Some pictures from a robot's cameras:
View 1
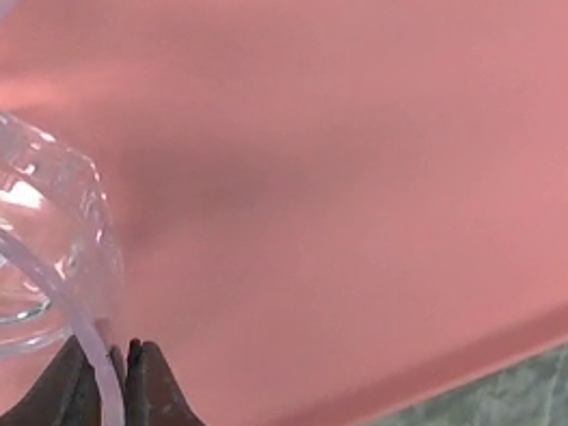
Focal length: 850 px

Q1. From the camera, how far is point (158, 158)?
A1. about 23.5 centimeters

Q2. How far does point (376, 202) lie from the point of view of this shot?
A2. about 25.7 centimeters

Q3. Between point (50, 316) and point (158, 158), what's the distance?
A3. about 5.3 centimeters

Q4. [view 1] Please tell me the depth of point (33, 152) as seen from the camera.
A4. about 22.1 centimeters

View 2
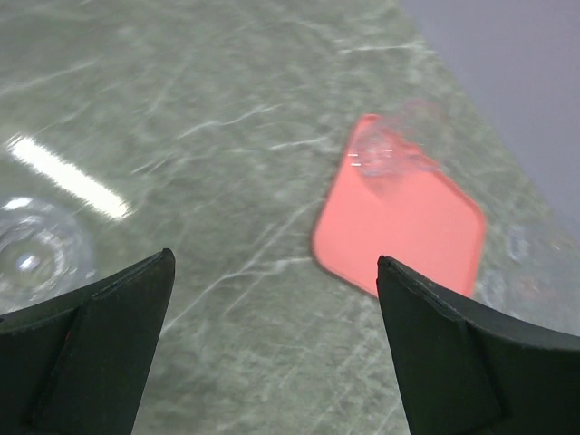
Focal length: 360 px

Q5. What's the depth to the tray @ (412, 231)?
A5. about 50.6 centimeters

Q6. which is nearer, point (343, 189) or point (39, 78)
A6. point (39, 78)

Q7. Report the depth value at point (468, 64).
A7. about 57.2 centimeters

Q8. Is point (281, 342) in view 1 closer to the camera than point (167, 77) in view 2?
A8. yes

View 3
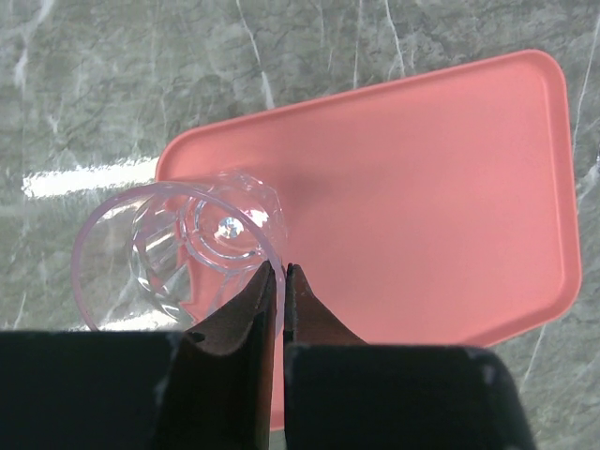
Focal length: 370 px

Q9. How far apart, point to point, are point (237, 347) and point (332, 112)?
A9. about 21.2 centimeters

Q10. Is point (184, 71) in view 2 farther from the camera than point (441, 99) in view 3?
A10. yes

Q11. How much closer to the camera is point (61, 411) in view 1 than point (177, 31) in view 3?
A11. 12.1 centimeters

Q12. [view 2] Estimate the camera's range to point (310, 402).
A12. about 39.9 centimeters

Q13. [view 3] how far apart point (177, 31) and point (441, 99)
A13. about 18.5 centimeters

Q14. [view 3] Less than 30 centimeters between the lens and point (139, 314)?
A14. yes

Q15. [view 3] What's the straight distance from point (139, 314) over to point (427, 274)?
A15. about 21.3 centimeters

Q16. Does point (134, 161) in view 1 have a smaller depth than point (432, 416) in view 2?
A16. no

